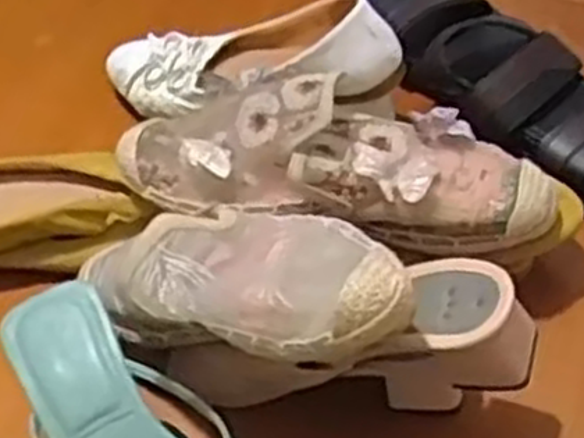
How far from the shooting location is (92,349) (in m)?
0.618

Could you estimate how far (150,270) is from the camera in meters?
0.560

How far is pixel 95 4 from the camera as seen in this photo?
998mm

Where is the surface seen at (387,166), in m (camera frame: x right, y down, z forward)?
(0.061, -0.034, 0.643)

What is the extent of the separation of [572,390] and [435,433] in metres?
0.098

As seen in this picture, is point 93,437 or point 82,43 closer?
point 93,437

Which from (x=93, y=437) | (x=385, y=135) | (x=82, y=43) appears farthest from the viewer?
(x=82, y=43)

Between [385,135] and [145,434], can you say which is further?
[385,135]

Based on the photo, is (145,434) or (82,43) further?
(82,43)

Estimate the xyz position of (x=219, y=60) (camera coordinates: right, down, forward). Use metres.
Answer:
(-0.059, -0.133, 0.862)

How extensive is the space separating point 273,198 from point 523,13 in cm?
38.5

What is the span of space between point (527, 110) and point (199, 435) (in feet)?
1.125

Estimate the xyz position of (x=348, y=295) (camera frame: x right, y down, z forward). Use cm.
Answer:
(2.8, 3.8, 50.1)

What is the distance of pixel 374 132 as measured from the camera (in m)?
0.674

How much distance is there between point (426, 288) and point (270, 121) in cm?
16.4

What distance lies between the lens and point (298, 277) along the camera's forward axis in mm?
525

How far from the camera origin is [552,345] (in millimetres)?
676

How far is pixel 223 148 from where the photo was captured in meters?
0.676

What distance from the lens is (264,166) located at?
67.1 cm

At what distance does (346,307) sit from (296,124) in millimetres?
181

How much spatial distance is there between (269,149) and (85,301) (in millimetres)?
146

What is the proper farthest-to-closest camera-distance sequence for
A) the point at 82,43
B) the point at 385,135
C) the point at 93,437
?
the point at 82,43
the point at 385,135
the point at 93,437

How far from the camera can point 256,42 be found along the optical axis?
83.9 centimetres
